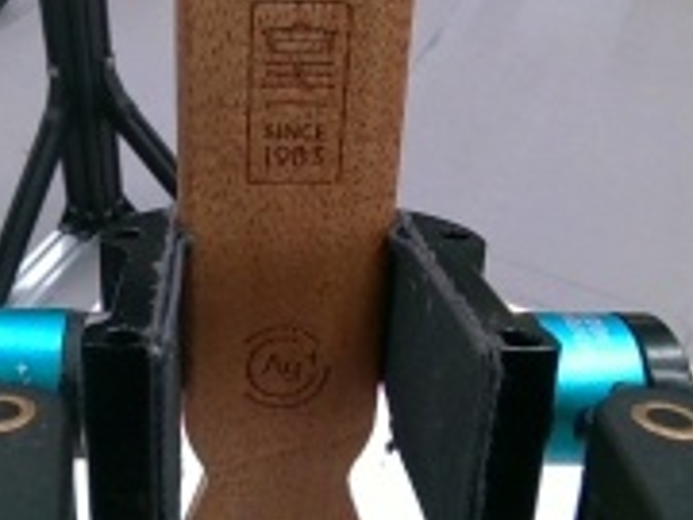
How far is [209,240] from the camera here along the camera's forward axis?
0.291ft

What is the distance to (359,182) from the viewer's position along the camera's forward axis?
0.091 meters

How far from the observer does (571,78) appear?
2143 mm

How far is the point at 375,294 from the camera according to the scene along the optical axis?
0.095 m

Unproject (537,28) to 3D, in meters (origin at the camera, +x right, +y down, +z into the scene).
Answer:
(0.495, -0.618, 2.330)

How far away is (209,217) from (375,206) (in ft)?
0.059

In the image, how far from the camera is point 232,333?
92 millimetres

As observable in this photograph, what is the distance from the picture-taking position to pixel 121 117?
1.386 meters

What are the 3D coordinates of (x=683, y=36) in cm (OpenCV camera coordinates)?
(86.9, -59.0, 235.7)

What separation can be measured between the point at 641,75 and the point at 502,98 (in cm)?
38.5

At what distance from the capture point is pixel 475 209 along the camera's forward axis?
1.721 metres

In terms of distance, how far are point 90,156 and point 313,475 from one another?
1.404 metres

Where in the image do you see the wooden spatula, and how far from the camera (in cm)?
(282, 167), 8.9 cm

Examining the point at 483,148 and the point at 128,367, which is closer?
the point at 128,367

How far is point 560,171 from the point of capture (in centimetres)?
184.4

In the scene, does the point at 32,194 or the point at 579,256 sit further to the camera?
the point at 579,256

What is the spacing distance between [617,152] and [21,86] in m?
1.356

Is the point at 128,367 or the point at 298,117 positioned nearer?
the point at 128,367
